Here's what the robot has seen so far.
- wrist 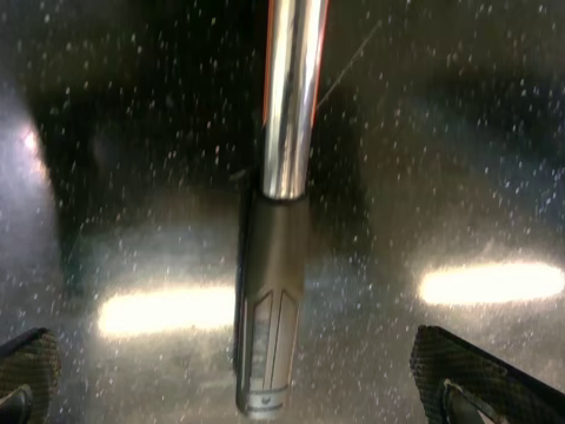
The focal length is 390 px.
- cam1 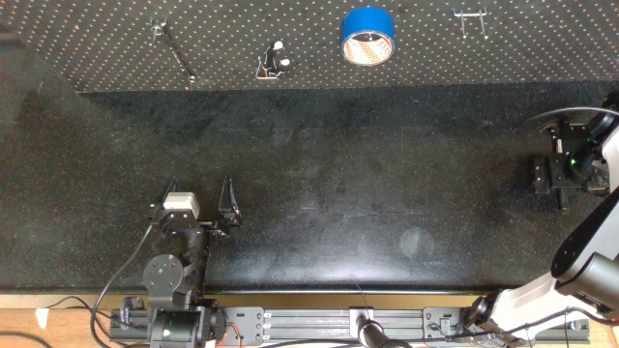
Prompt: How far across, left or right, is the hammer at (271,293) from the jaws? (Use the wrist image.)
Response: right: 1.0 cm

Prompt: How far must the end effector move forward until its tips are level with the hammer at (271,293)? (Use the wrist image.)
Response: 1.6 cm

